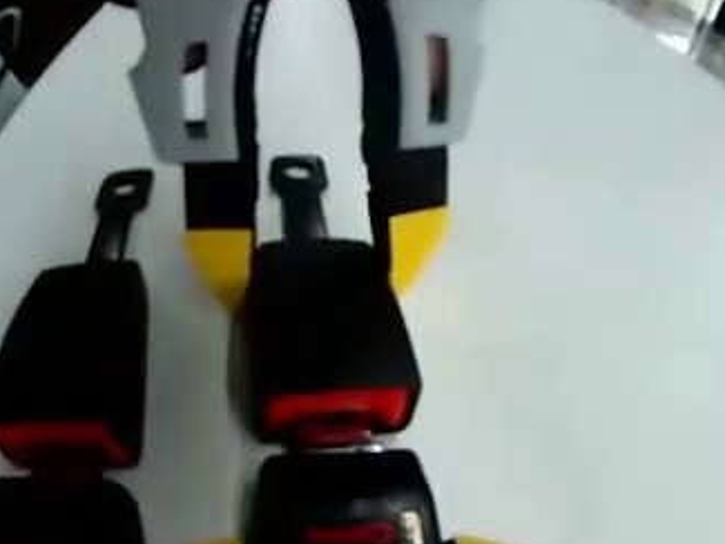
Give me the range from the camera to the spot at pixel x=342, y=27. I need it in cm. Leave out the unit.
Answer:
42.0
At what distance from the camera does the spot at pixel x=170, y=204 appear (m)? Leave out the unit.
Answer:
0.217
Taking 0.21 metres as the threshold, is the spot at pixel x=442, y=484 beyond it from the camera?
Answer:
no
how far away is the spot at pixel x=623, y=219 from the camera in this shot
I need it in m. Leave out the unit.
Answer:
0.273
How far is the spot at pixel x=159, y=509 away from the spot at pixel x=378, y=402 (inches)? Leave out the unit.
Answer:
3.0
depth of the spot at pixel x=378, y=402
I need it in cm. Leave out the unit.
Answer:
13.5
